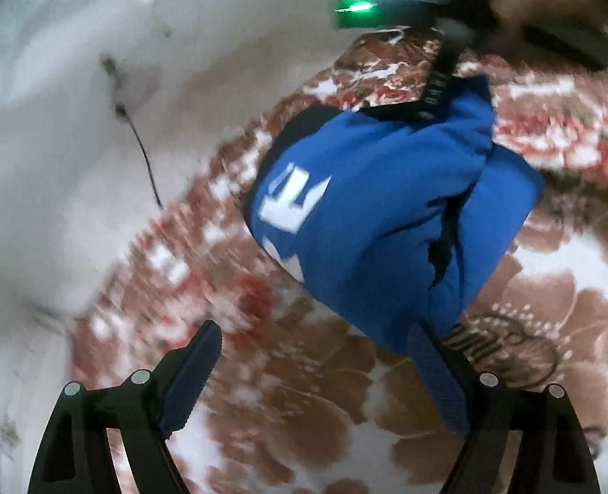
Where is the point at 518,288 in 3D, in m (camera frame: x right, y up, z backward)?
(0.175, -0.032, -0.167)

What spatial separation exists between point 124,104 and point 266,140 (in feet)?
1.662

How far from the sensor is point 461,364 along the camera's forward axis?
0.073 metres

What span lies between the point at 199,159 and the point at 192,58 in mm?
362

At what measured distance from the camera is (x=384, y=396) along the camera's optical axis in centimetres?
18.3

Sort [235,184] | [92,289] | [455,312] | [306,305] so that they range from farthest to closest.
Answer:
1. [92,289]
2. [235,184]
3. [306,305]
4. [455,312]

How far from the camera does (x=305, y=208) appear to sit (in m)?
0.248

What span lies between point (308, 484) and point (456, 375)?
0.184 meters

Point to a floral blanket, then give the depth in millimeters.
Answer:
[309,446], 184 millimeters

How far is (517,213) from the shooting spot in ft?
0.657

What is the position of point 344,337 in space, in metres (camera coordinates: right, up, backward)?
(0.038, -0.086, -0.247)

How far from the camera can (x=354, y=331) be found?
24.5cm

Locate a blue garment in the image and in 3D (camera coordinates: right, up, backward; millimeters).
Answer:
(375,209), at (53, 28, -197)

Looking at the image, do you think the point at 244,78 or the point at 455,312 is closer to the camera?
the point at 455,312

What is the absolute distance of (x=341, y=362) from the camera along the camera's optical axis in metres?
0.228

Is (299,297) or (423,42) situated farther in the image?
(423,42)

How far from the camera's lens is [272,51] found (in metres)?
0.761

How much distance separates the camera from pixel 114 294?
0.722 meters

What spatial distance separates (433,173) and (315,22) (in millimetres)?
961
